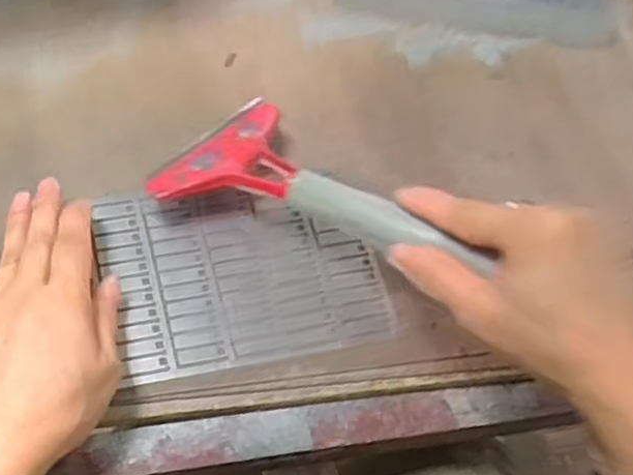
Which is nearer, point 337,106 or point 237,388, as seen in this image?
point 237,388

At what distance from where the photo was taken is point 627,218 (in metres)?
0.508

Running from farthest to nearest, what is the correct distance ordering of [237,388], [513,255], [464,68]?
[464,68]
[237,388]
[513,255]

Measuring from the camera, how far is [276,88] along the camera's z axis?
52.0 centimetres

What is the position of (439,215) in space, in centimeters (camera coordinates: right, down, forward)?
(5.7, -0.8, 38.1)

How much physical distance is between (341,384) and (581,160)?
0.224m

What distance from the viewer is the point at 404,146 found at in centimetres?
50.9

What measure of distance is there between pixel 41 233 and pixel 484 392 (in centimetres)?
26.4

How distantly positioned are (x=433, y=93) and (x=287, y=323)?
20.5cm

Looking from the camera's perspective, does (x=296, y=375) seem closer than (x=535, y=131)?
Yes

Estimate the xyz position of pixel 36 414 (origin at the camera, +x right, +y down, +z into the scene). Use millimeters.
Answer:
(-125, 78, 316)

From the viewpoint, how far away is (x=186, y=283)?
42.4 centimetres

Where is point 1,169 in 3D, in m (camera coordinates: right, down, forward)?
(-0.188, -0.040, 0.440)

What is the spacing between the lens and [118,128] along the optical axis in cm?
47.7

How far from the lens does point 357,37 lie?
1.818 ft

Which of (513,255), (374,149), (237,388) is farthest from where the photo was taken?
(374,149)

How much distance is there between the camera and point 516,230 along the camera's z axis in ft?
1.165

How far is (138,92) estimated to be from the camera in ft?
1.630

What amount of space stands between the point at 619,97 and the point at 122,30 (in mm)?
341

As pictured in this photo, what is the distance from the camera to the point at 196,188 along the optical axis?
0.430 m

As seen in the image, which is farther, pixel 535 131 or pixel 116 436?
pixel 535 131

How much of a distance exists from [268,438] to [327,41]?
11.18 inches

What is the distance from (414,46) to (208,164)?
0.200 metres
